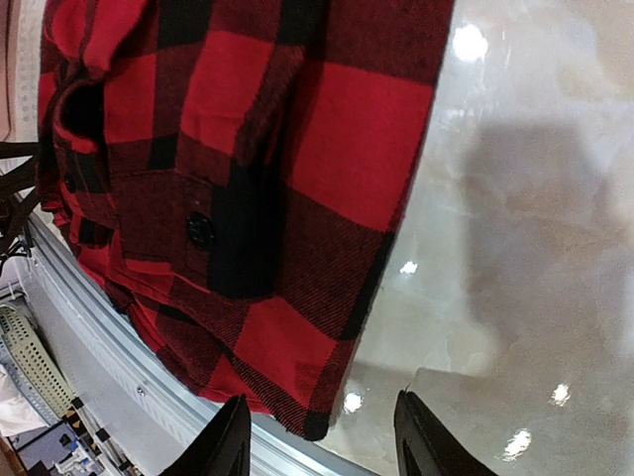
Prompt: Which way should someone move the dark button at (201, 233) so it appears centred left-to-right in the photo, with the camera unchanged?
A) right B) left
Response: A

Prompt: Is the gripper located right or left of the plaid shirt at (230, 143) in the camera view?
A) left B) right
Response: B

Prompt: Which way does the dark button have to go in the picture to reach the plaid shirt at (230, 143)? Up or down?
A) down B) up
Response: B

